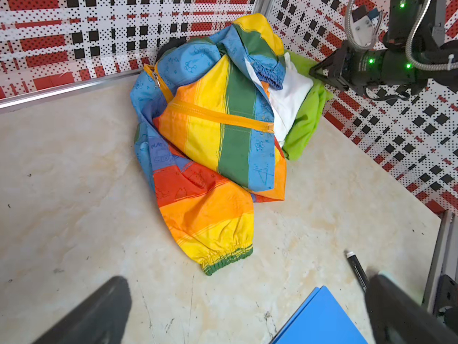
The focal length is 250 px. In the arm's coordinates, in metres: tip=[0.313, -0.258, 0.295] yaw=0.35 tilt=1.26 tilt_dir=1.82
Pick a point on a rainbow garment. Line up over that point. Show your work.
Rainbow garment: at (214, 130)
Where the gripper would land: below the image
Gap right in the image: about 0.002 m
Gap up in the image: about 0.283 m
Image right, in the arm's axes = (cos(yaw), sin(yaw)) = (cos(0.35), sin(0.35)) = (0.939, 0.343)
Image up, in the arm's axes = (-sin(yaw), cos(yaw)) = (-0.343, 0.939)
Move = gap right * image right + gap up * image up = 0.002 * (0.939, 0.343) + 0.283 * (-0.343, 0.939) = (-0.095, 0.266) m
Target = tip + move = (0.313, -0.258) + (-0.095, 0.266) = (0.218, 0.008) m
Distance to move = sqrt((-0.095)^2 + 0.266^2) = 0.282 m
Lined up to begin with (within 0.02 m)? 0.282 >= 0.02, so no
